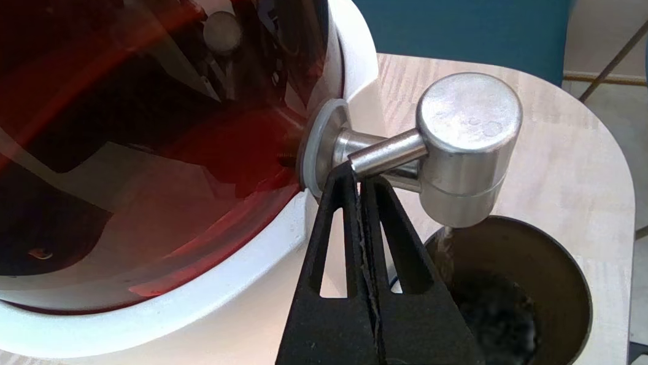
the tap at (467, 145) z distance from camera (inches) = 4
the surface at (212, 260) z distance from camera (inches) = 5
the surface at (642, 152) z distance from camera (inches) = 44
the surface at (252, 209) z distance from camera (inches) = 5
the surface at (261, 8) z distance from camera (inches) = 4
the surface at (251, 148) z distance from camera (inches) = 4
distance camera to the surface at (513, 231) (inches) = 8
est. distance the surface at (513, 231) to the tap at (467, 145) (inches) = 5
